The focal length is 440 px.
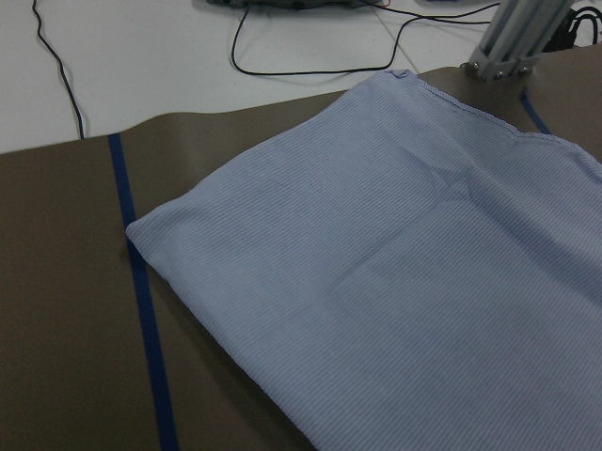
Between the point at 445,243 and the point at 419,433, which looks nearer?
the point at 419,433

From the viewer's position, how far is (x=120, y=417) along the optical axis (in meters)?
0.265

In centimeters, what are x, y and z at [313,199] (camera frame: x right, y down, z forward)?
(1.0, -2.4, 36.4)

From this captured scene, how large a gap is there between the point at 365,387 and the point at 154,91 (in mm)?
451

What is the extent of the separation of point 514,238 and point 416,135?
128 mm

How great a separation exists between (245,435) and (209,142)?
0.239 m

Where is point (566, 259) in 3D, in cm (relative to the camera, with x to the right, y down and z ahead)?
(21.7, 2.6, 35.7)

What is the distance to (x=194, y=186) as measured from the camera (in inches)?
14.15

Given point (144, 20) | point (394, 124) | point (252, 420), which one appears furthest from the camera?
point (144, 20)

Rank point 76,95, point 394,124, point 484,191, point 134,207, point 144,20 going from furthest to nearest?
point 144,20 → point 76,95 → point 394,124 → point 484,191 → point 134,207

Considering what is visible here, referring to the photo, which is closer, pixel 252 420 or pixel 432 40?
pixel 252 420

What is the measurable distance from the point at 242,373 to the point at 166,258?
4.01 inches

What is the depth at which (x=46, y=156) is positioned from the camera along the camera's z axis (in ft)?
1.186

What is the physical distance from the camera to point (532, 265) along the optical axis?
0.351m

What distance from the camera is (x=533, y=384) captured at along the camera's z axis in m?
0.301

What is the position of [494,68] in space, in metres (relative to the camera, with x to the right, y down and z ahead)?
(0.196, -0.163, 0.444)

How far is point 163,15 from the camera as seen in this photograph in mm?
638

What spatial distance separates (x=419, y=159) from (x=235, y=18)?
16.14 inches

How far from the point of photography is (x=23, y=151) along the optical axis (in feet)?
1.187

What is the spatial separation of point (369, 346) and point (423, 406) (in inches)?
2.01

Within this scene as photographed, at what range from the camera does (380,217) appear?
36.0 cm

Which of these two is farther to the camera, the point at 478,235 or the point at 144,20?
the point at 144,20

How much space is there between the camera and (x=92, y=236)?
0.328 metres
